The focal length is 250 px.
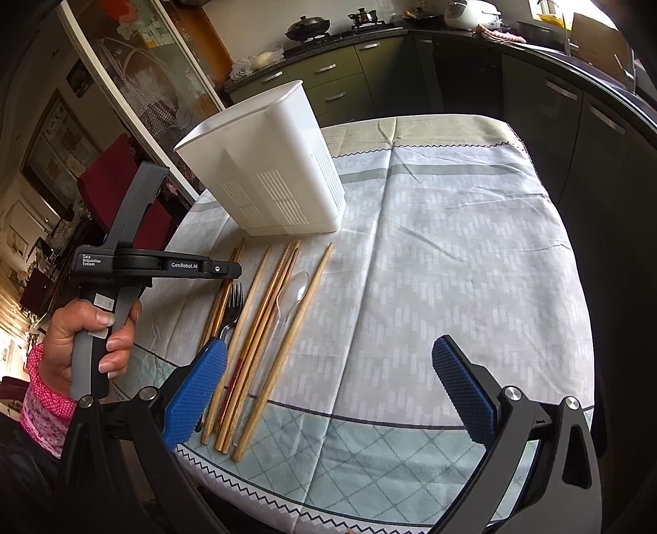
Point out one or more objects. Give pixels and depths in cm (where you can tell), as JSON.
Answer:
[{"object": "red chair", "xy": [111, 180]}, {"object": "black fork", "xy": [233, 300], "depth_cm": 27.5}, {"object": "pale patterned cloth", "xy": [451, 247], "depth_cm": 21.8}, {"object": "clear plastic spoon", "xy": [292, 293]}, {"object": "white slotted utensil holder", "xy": [266, 164], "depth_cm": 20.6}]

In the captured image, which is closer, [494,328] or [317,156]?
[494,328]

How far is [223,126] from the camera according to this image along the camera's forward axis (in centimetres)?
17.4

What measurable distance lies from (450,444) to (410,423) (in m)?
0.036

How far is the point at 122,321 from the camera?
0.524ft

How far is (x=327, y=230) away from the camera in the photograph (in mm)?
278

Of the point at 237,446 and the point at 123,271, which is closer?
the point at 123,271

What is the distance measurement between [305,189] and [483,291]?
0.603ft

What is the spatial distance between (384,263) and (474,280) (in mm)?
86

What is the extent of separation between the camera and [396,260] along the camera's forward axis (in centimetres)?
23.2

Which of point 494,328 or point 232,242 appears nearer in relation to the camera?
point 494,328

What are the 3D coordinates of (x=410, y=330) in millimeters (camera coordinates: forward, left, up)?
(192, -68, -47)

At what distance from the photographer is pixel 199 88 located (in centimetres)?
100.6

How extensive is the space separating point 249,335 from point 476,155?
360 mm

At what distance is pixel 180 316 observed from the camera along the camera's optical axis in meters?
0.297

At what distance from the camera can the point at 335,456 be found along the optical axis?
154 mm

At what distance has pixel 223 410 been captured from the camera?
200 mm

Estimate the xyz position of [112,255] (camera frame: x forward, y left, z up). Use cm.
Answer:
(13.9, 16.0, 1.2)
